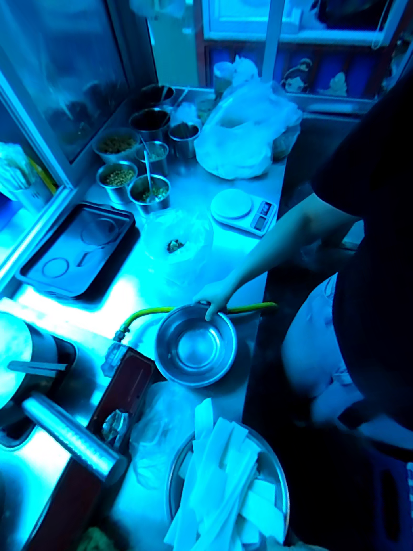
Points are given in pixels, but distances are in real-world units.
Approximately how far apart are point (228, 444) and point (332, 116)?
4.099 ft

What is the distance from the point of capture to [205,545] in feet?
1.17

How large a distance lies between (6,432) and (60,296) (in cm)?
32.1

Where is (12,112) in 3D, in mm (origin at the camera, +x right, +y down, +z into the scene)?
(-524, -440, 673)

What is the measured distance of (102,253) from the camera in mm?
721

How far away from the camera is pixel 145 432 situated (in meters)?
0.49

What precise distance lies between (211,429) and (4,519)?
13.09 inches

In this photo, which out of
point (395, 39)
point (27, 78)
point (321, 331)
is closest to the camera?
point (321, 331)

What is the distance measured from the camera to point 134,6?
840 millimetres

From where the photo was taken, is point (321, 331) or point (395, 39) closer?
point (321, 331)

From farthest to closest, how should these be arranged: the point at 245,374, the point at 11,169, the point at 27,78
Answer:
the point at 27,78, the point at 11,169, the point at 245,374

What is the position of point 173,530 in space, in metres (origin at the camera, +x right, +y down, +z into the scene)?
(-0.048, 0.375, 0.367)

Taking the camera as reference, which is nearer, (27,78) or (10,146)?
(10,146)

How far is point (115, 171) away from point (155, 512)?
0.93 meters

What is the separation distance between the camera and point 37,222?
0.81 m

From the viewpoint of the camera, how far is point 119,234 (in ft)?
2.51

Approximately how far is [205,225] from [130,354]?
0.37 meters

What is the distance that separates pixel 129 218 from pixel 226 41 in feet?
5.94

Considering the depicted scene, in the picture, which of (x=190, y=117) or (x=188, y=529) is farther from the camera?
(x=190, y=117)

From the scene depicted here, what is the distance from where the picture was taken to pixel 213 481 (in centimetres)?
41.5

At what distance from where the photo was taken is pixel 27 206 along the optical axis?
32.59 inches

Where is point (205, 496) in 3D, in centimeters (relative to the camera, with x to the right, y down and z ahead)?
(-0.2, 35.4, 40.0)

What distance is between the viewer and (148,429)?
496mm
